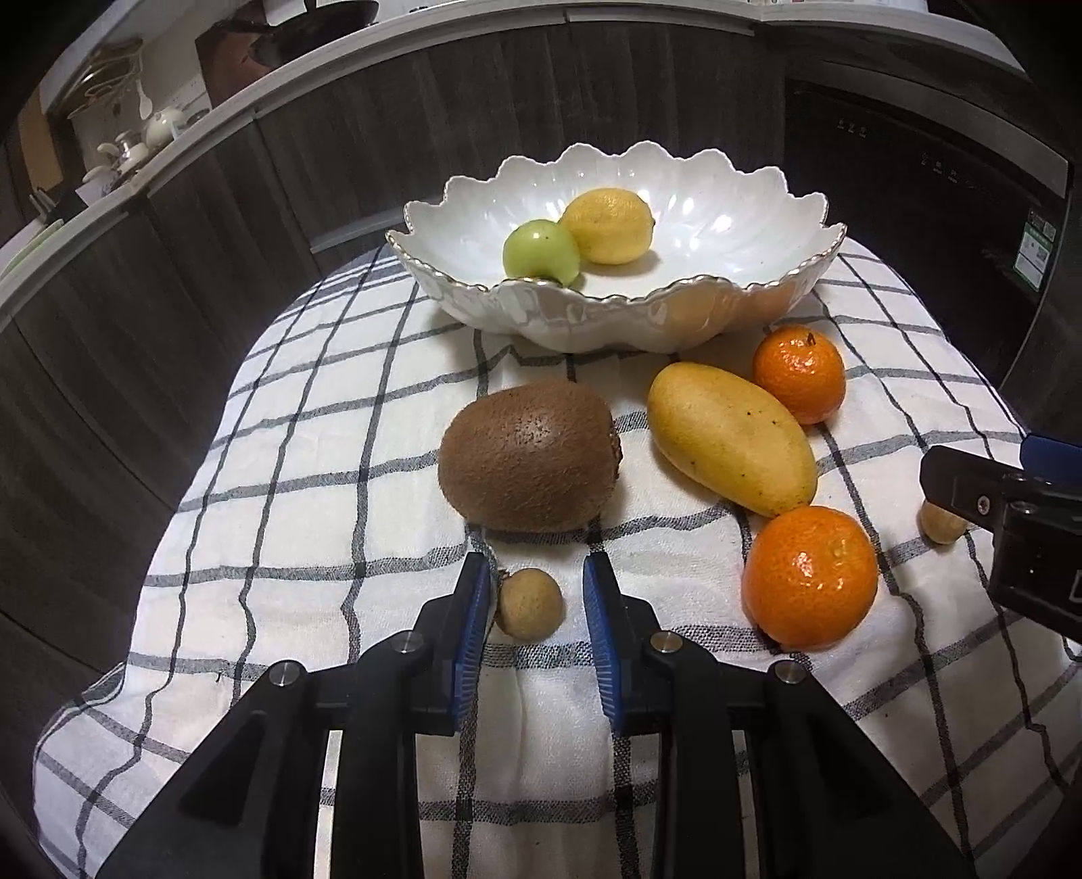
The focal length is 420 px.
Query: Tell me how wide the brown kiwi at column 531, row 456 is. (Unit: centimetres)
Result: 6.1
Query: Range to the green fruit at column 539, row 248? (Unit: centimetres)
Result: 22.3
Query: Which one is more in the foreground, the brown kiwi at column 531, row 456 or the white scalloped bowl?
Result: brown kiwi
